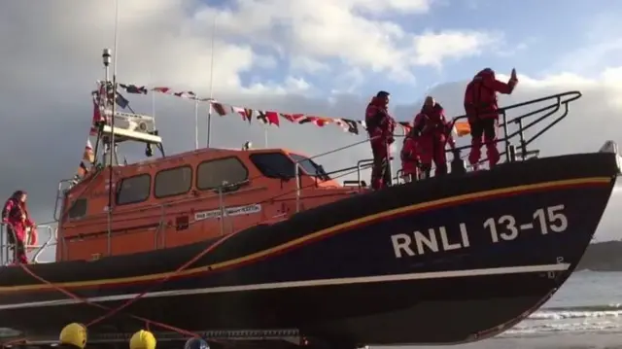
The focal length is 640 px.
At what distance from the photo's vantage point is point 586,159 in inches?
206

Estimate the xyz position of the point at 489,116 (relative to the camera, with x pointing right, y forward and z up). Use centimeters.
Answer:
(163, 585, 53)

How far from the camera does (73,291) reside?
7469 millimetres

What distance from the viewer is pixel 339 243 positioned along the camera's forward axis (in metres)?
5.88

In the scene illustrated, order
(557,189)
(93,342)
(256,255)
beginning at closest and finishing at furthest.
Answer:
1. (557,189)
2. (256,255)
3. (93,342)

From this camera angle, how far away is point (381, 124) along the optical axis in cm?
668

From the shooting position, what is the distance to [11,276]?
8.23 metres

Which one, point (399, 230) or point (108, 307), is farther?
point (108, 307)

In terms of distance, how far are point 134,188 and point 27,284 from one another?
177cm

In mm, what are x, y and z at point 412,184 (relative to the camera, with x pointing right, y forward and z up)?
(895, 5652, -86)

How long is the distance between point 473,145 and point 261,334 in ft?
8.93

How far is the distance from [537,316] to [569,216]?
14.4m

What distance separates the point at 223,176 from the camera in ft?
24.3

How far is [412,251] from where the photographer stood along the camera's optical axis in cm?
564

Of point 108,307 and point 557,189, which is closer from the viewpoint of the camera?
point 557,189

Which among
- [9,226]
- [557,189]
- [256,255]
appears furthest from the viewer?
[9,226]

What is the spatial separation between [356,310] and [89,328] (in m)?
3.38

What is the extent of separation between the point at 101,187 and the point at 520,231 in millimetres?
5471

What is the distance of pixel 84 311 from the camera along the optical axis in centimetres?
741

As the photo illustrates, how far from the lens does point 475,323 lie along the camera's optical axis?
5.67m

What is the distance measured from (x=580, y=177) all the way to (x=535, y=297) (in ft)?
3.52

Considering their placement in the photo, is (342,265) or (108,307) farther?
(108,307)

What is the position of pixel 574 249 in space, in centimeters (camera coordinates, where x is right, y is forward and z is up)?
(216, 524, -61)
